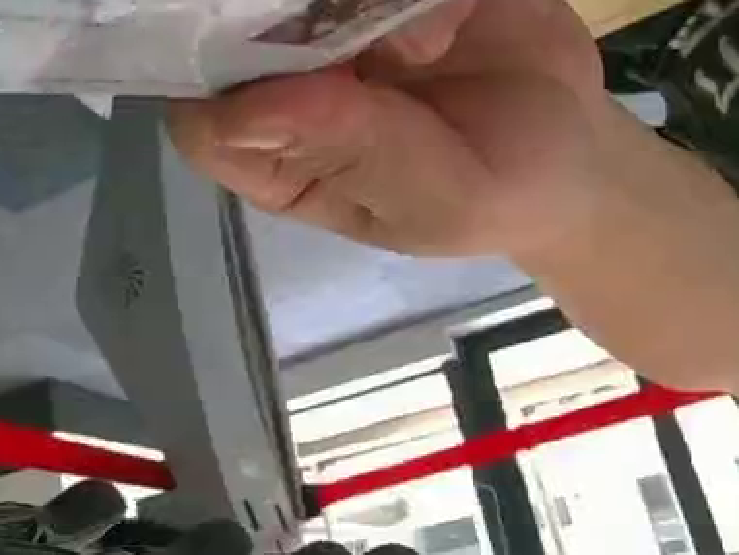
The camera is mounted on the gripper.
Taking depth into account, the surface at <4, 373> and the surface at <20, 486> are 0.43 meters apart.
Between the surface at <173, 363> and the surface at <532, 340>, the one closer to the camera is the surface at <173, 363>.
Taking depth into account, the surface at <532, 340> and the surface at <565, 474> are 0.56 meters apart.
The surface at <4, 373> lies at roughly 2.92 meters from the camera.
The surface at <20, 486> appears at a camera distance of 2.93 meters.
